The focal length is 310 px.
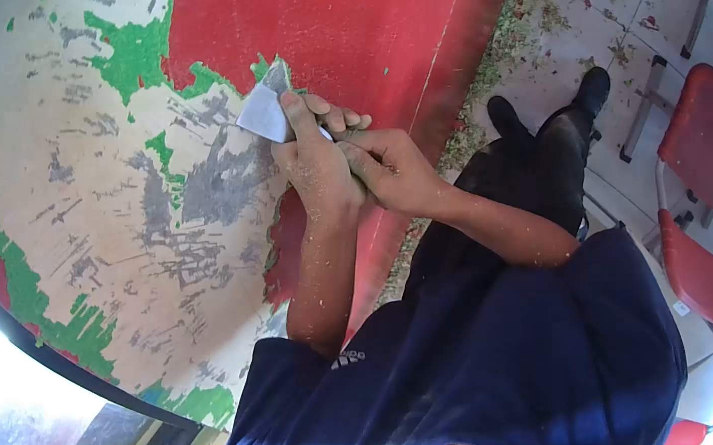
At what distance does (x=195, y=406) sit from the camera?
1.243 ft

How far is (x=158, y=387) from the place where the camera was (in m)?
0.27

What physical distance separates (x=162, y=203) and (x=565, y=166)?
2.346 feet

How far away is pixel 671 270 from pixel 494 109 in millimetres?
932

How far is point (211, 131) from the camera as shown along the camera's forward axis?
218mm

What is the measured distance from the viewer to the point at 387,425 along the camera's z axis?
0.20 meters

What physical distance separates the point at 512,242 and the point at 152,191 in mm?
346

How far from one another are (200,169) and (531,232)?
336 mm

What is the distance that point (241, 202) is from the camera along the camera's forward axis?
30.2 cm

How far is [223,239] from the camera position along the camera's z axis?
0.30 meters

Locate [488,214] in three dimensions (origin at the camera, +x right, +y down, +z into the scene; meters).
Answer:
(0.137, -0.010, 0.303)

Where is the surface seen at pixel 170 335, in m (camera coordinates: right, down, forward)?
(-0.199, 0.113, 0.267)

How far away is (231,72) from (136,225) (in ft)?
0.43

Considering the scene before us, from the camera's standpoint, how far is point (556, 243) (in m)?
0.31

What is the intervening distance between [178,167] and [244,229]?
13.5 centimetres

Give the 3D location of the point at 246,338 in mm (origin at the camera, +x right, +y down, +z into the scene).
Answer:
(-187, 189, 468)

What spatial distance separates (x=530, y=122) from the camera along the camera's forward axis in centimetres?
107.3

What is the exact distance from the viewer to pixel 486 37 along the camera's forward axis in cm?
99.3
